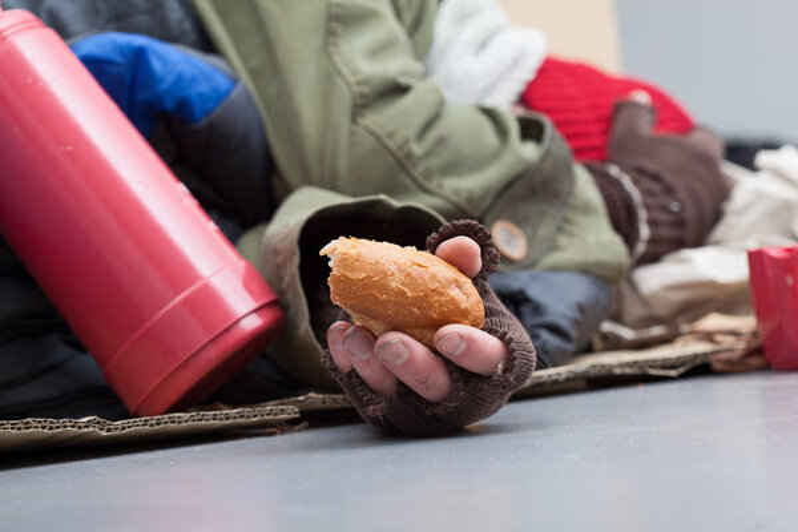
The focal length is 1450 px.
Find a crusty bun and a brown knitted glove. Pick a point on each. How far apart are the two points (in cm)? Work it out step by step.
Crusty bun: pixel (399, 289), depth ≈ 72.1 cm
Brown knitted glove: pixel (464, 383), depth ≈ 74.9 cm
Gap across the image ≈ 6.0 cm
Depth gap = 74.9 - 72.1 = 2.8 cm
Distance = √(gap across the image² + depth gap²) = √(6.0² + 2.8²) = 6.6 cm
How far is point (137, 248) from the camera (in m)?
0.87
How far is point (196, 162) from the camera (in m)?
1.03
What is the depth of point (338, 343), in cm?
76.3
